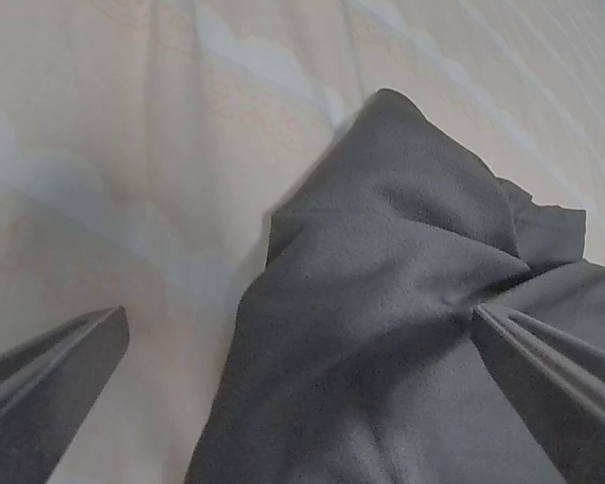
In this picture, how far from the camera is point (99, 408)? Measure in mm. 90 mm.
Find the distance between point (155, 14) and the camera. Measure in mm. 100 mm.
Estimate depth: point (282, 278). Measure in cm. 10.8 cm.
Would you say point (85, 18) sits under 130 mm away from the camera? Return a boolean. True
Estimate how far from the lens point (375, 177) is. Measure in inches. 4.9 in.
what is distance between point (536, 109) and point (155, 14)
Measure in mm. 281 mm.
